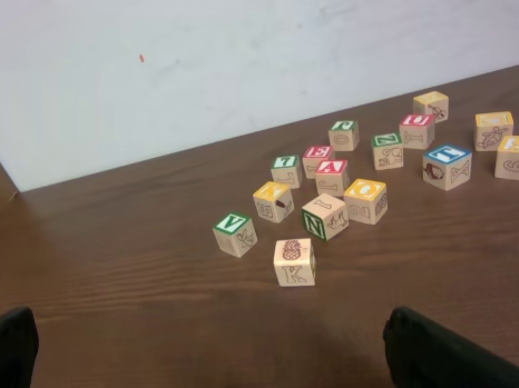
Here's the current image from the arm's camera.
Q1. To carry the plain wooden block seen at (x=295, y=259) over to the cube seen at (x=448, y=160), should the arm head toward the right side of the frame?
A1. yes

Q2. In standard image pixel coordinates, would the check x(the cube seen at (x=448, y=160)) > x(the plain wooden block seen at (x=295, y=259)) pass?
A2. yes

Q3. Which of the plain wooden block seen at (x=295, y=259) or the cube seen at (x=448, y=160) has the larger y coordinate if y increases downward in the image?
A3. the plain wooden block

